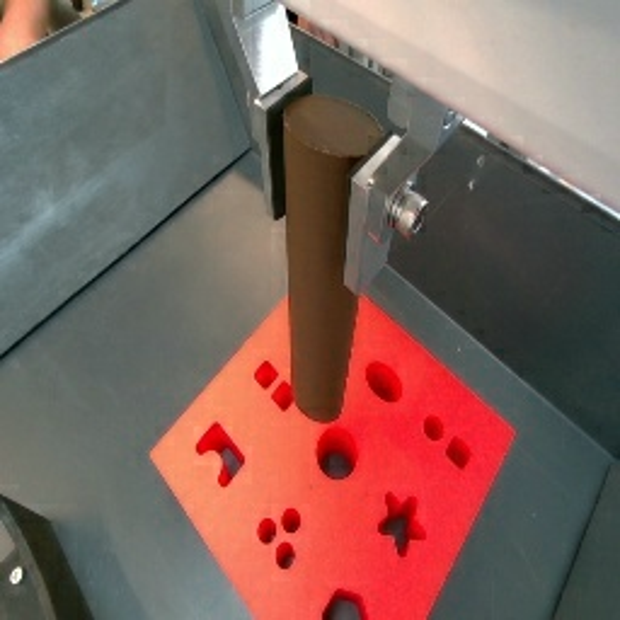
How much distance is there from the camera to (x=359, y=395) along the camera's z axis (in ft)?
1.130

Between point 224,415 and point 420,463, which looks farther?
point 224,415

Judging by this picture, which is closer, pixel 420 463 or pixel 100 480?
pixel 420 463

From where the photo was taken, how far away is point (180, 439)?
0.332 m

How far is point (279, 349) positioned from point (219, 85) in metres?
0.353

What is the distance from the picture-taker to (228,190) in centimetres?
54.3

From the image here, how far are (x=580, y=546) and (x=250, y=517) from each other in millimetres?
288

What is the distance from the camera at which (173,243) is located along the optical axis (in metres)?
0.501

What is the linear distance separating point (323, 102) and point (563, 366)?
35.3cm

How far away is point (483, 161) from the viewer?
13.78 inches

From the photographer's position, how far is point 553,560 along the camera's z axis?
1.063 feet

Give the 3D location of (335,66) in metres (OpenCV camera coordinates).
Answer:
(0.036, -0.206, 0.423)

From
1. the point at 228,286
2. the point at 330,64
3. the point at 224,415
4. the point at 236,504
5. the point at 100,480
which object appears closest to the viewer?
the point at 236,504

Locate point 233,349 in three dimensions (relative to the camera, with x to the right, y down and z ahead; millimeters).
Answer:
(-78, 34, 427)

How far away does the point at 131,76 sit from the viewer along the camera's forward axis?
0.502 metres

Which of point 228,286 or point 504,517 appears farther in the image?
point 228,286

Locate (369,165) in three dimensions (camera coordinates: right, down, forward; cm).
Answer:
(2.0, -3.2, 11.2)

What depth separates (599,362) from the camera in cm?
34.1

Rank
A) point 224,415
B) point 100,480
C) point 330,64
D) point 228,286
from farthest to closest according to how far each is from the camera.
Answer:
point 228,286 > point 330,64 > point 100,480 > point 224,415

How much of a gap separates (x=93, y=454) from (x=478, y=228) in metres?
0.423

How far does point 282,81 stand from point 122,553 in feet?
1.127

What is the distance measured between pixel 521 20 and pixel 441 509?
11.70 inches

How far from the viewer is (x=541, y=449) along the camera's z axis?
36.7 centimetres
